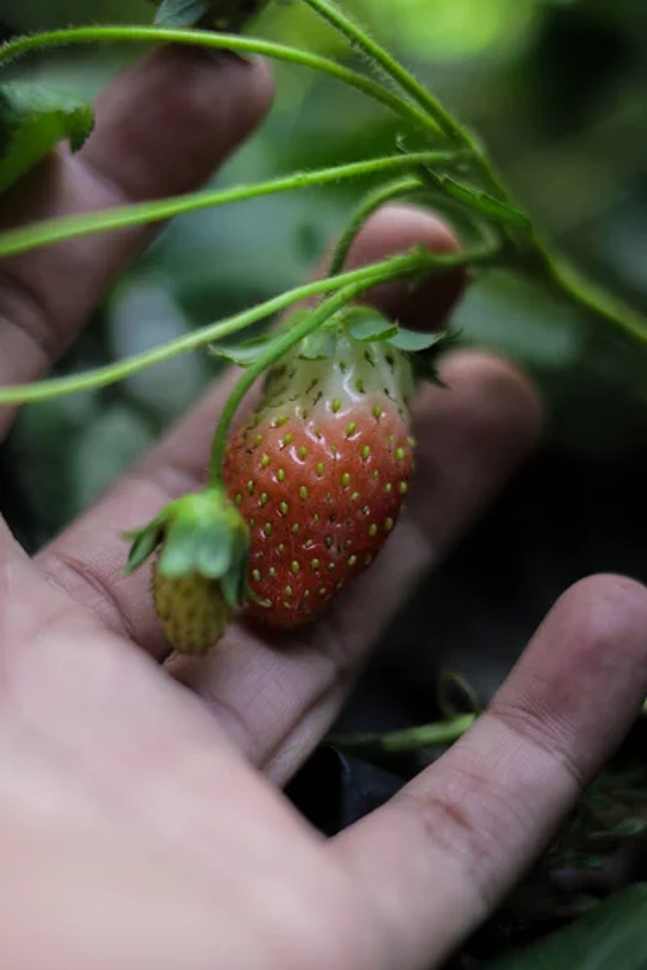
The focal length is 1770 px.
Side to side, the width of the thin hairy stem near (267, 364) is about 0.2 cm.
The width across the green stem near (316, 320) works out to 0.2 cm.
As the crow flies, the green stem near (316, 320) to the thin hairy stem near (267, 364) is 0.9 cm.
